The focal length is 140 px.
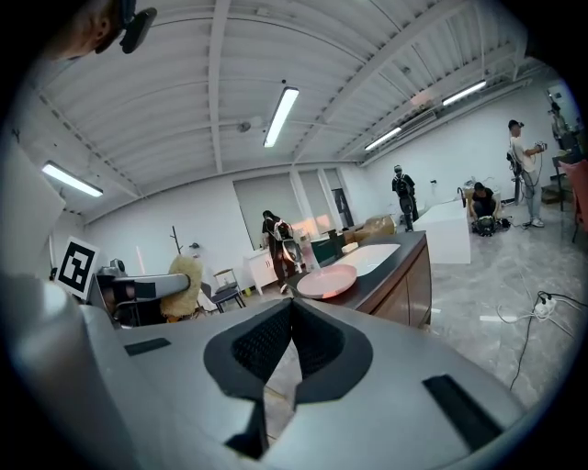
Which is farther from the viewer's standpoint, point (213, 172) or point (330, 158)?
point (330, 158)

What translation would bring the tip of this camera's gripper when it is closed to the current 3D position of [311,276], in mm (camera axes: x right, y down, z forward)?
(94, 161, 544)

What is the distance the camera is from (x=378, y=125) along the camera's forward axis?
9.041ft

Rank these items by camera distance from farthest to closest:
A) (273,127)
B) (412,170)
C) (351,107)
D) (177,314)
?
1. (412,170)
2. (351,107)
3. (273,127)
4. (177,314)

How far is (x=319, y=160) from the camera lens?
3927 millimetres

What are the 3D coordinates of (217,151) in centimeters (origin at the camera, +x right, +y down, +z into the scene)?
(-137.9, -145.9, 212.0)

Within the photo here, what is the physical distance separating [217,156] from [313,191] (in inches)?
110.40

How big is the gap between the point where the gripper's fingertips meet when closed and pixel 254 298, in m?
2.79

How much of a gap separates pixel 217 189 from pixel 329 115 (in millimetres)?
2856

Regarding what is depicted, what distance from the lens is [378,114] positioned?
2396 millimetres

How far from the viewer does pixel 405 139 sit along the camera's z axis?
306.0 cm

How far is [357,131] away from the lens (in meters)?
2.82

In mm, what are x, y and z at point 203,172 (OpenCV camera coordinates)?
(-2049, -1376, 2693)

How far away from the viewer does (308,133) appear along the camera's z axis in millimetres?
2757

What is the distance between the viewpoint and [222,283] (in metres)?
2.40

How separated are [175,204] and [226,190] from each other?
4.058 feet

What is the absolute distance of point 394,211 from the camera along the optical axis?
4246 millimetres

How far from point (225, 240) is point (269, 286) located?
1416 millimetres

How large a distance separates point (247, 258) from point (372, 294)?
2.51 metres

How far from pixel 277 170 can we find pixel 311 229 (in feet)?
6.18

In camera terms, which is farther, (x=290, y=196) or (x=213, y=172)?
(x=290, y=196)

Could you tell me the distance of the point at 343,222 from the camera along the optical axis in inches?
179.58

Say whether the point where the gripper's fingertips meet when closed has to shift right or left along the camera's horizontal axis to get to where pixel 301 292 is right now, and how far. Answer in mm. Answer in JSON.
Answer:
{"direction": "right", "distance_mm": 38}

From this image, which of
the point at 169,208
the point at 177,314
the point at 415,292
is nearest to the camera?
the point at 177,314

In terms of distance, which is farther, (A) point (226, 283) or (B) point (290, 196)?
(B) point (290, 196)

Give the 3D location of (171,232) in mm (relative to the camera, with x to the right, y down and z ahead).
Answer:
(-2658, 2, 2450)

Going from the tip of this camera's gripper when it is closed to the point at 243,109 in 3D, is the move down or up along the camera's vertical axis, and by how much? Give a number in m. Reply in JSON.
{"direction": "up", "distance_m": 1.921}
